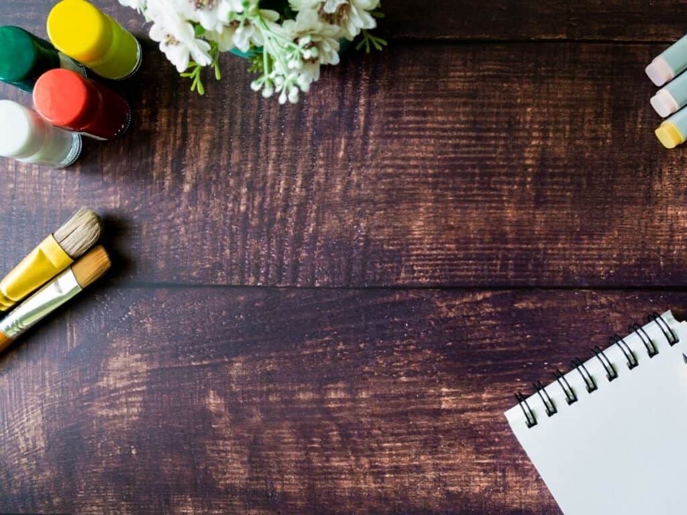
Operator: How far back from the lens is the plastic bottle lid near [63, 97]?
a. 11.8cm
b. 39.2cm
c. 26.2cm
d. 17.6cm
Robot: b
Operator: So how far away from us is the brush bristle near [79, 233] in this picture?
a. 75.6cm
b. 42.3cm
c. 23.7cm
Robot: b
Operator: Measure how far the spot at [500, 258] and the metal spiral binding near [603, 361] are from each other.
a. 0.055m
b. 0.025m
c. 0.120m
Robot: a
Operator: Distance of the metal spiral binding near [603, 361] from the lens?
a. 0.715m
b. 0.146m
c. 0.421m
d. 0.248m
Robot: c
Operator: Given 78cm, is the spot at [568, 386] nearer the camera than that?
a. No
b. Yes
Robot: b
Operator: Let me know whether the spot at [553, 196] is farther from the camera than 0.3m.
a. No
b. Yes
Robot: b
